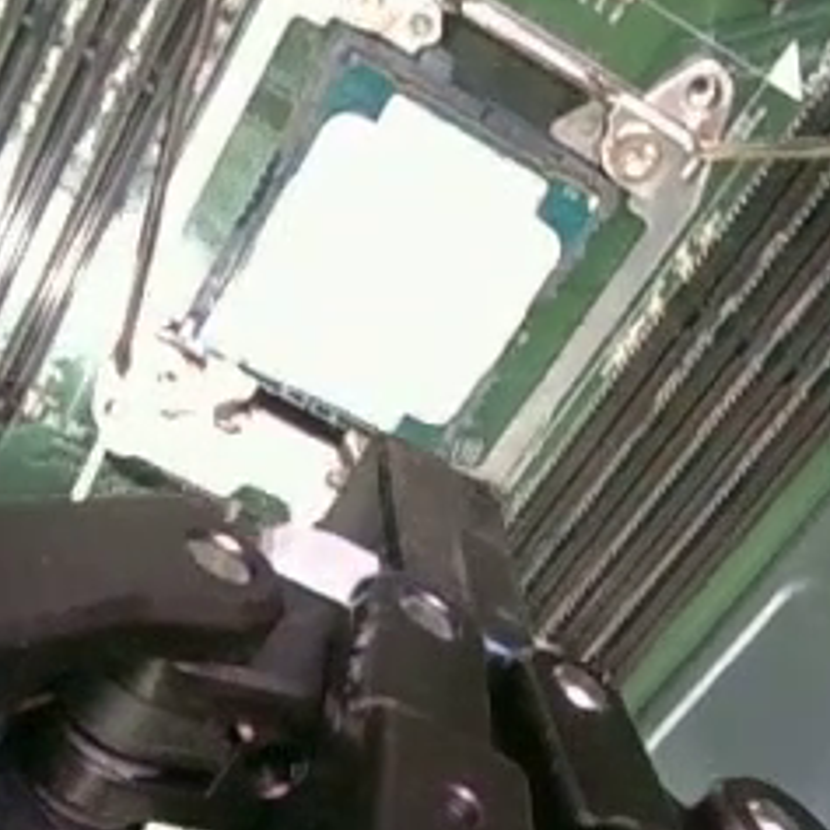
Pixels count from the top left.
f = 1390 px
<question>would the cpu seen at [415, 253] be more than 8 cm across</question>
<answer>No</answer>
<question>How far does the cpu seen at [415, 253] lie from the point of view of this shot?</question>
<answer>Its depth is about 22.3 cm.</answer>
